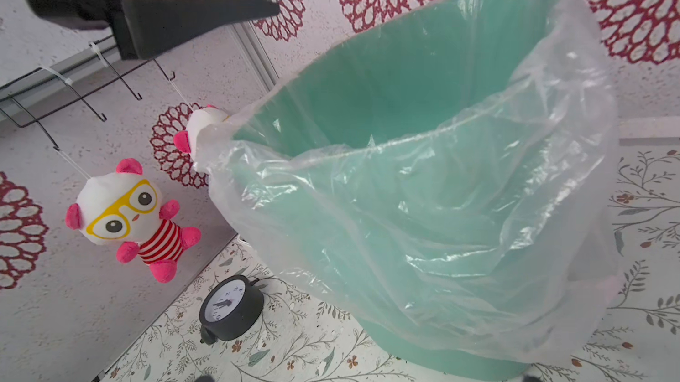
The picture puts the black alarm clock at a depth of 0.445 m.
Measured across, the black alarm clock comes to 0.097 m.
